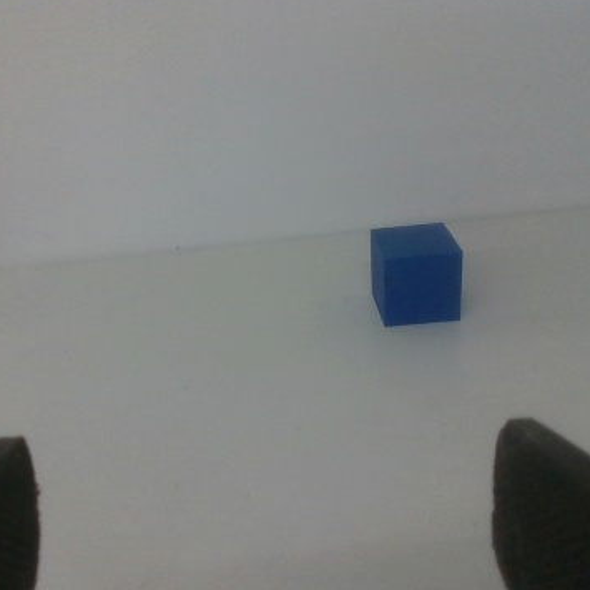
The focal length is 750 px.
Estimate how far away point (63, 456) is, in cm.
40.8
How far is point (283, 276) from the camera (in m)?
0.580
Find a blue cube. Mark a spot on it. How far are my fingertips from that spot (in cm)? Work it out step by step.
Where the fingertips would meet: pixel (279, 475), depth ≈ 11.9 cm
Blue cube: pixel (416, 251), depth ≈ 47.9 cm
Ahead = object depth − fingertip depth = 47.9 − 11.9 = 36.0 cm
Right of the fingertips ≈ 9.9 cm
Down from the fingertips ≈ -5.6 cm
Distance = √(ahead² + right² + down²) = √(36.0² + 9.9² + (-5.6)²) = 37.8 cm
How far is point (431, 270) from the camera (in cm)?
47.7
